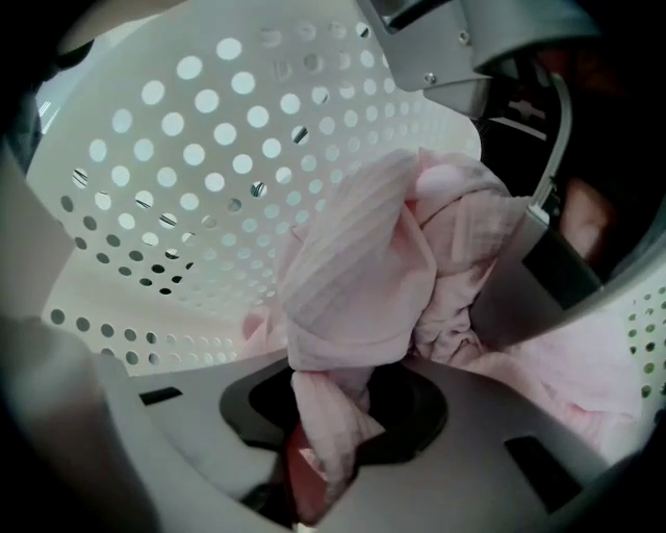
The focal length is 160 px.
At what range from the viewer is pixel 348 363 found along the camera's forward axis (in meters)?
0.068

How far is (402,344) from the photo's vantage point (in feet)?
0.228

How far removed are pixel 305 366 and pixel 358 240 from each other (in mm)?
66

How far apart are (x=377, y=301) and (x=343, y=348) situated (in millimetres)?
27

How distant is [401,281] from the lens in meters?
0.071

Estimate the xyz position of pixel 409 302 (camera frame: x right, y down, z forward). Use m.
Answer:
(0.036, 0.018, 0.071)

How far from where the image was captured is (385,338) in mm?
70

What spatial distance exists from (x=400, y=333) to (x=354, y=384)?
0.037 metres

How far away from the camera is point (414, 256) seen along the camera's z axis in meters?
0.074

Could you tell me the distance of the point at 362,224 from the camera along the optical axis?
6.4cm

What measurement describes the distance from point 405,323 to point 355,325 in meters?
0.025

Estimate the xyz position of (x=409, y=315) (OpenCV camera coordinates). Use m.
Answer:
(0.037, 0.025, 0.071)

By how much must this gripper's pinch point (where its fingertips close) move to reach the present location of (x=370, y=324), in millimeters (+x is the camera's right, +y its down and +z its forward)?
(24, -25, -35)

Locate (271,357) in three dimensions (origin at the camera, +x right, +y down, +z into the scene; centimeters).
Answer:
(-3.5, 5.1, 7.6)

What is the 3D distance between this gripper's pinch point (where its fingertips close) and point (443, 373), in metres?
0.077

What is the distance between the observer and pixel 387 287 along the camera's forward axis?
0.072 m

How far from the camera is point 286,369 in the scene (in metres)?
0.068

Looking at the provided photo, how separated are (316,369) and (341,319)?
29 millimetres

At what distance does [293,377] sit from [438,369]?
0.241 feet

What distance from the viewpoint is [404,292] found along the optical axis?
71 millimetres
